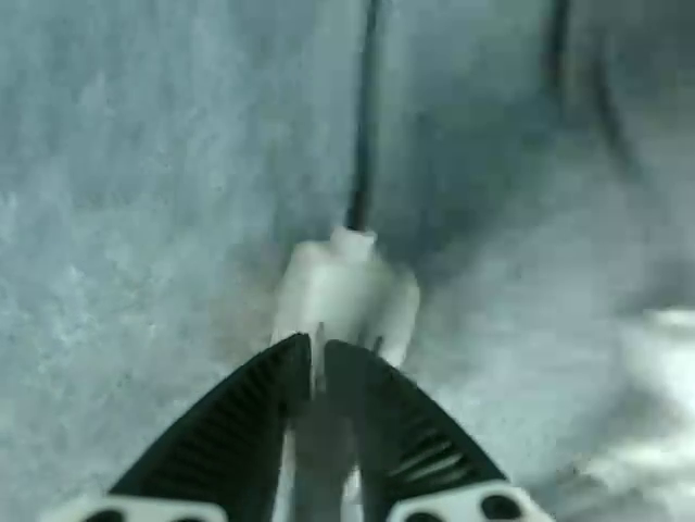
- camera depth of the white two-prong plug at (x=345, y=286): 107 mm.
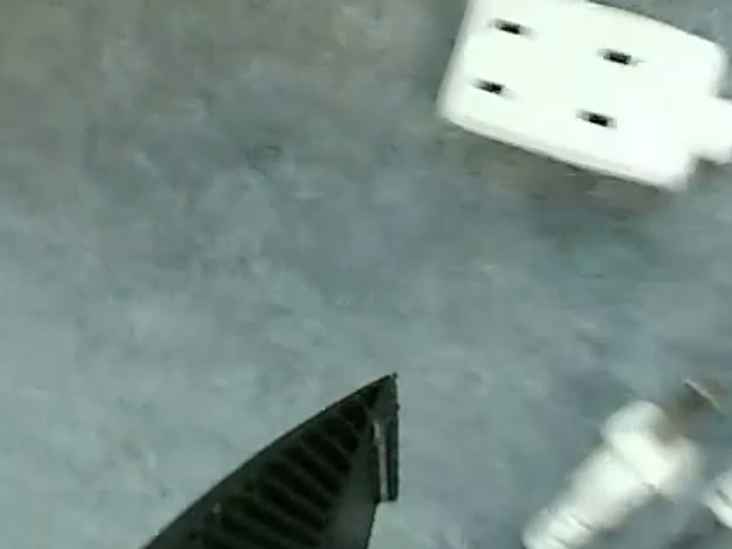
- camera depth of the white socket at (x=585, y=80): 157 mm.
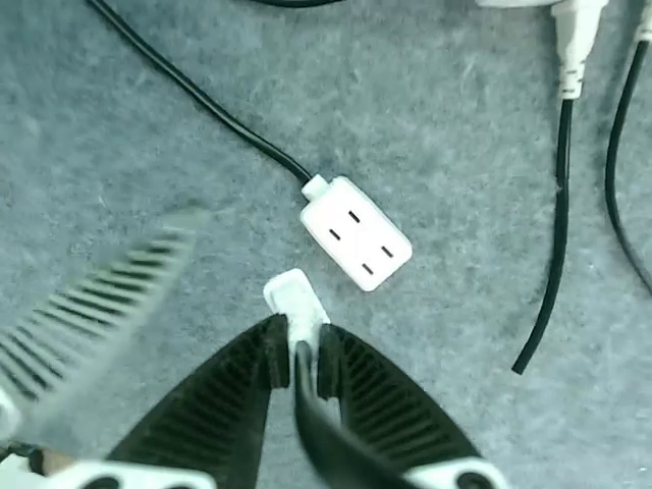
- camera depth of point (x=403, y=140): 208 mm.
